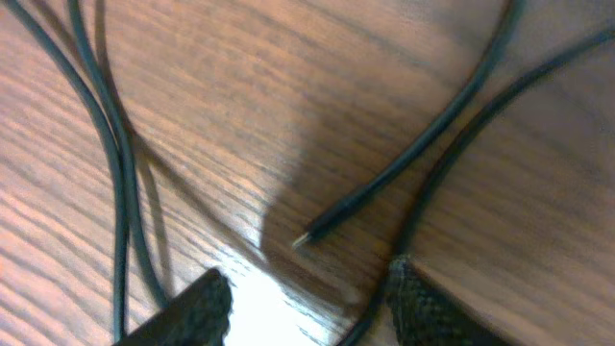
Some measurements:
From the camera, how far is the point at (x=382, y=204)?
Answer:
4.3 inches.
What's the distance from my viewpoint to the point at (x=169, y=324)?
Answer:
2.4 inches.
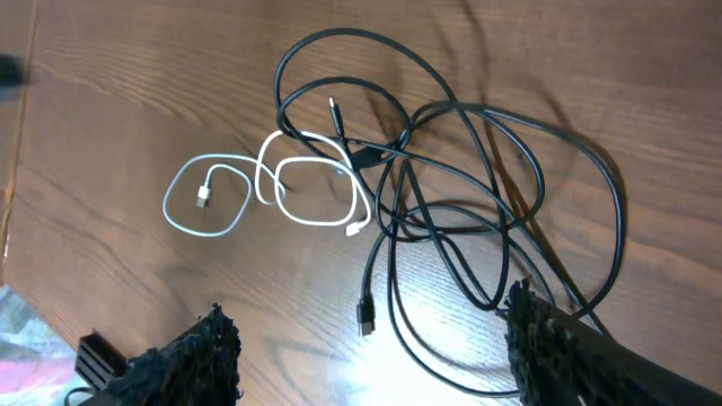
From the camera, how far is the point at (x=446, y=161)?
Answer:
12.7 inches.
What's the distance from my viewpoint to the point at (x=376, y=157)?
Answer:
12.7 inches.
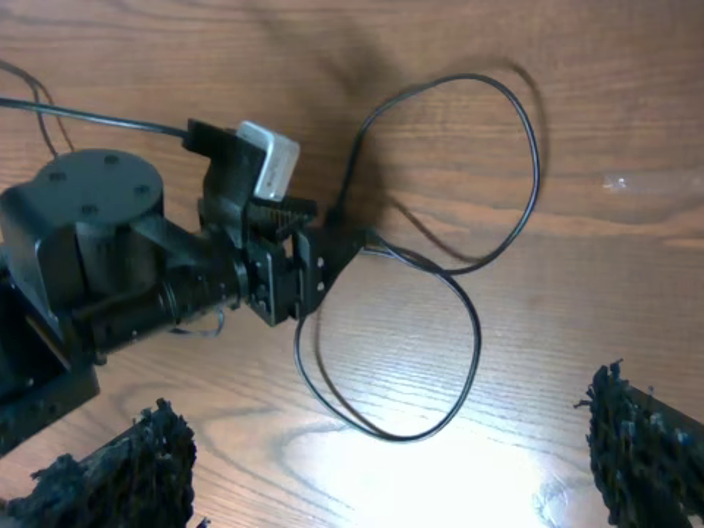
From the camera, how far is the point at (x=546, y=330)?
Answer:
14.4 inches.
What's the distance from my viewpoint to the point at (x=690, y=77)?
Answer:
12.9 inches.
